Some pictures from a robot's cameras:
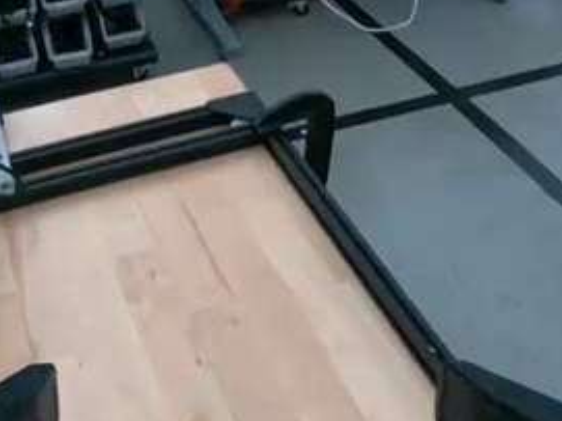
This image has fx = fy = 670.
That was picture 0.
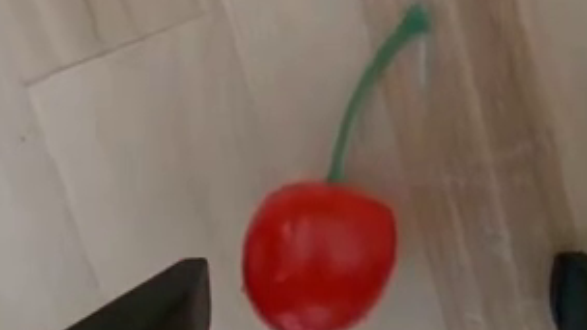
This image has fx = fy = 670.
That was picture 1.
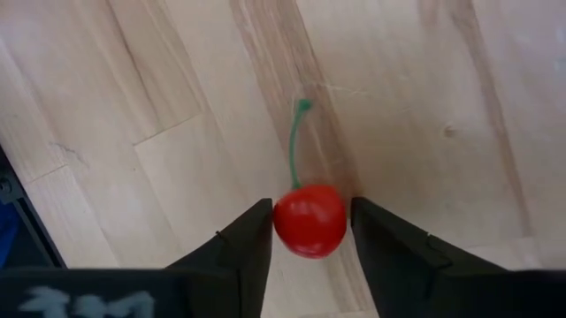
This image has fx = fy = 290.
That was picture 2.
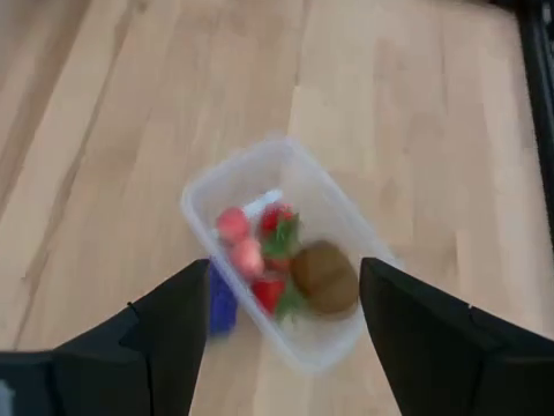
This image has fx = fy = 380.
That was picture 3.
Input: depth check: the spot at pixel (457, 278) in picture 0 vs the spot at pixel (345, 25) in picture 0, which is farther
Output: spot at pixel (345, 25) in picture 0
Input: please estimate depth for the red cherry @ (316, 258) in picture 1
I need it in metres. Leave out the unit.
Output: 0.10
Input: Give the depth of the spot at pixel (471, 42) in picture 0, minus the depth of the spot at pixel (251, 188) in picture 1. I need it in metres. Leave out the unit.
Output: 2.61
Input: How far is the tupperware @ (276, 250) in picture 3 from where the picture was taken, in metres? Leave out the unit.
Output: 0.31
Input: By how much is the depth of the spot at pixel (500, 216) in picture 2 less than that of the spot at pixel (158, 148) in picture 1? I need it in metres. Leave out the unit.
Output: 0.03
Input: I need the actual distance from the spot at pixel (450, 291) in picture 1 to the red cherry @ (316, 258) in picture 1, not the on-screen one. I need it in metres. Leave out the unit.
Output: 0.03
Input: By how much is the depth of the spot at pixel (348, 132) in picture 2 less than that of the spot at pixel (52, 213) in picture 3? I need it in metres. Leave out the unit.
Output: 0.21
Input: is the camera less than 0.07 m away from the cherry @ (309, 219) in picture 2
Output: no
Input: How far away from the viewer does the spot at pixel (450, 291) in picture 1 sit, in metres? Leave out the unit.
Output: 0.11
